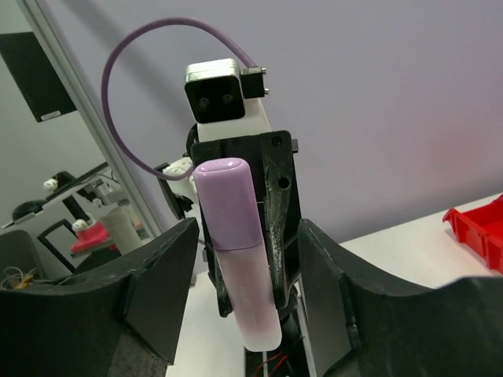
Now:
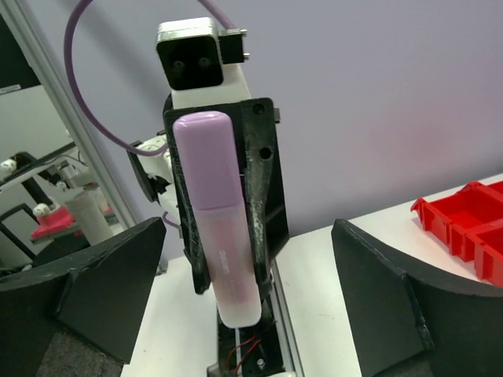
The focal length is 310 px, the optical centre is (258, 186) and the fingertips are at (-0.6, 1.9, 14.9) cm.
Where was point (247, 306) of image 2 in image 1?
[267, 334]
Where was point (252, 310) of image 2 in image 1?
[273, 337]
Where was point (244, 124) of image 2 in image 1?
[264, 155]
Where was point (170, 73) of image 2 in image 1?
[196, 108]
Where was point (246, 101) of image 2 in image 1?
[265, 134]
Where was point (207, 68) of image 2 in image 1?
[230, 104]
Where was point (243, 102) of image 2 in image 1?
[262, 135]
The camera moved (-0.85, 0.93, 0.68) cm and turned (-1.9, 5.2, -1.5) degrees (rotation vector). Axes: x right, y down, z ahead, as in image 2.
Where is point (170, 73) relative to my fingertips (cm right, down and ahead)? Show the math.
Same point in image 1: (196, 108)
Lens distortion: too large to triangulate
Depth by eye ~ 21.5 cm
Right of the camera = (x - centre x) * depth / focal length = (170 - 258) * 21.5 / 310 = -6.1 cm
Down from the camera = (y - centre y) * depth / focal length = (73 - 186) * 21.5 / 310 = -7.8 cm
From the fingertips = (right, down, depth) - fingertips = (-6.1, -7.8, 21.5) - (-0.6, 1.9, 14.9) = (-5.5, -9.7, 6.6) cm
Between the fingers? no
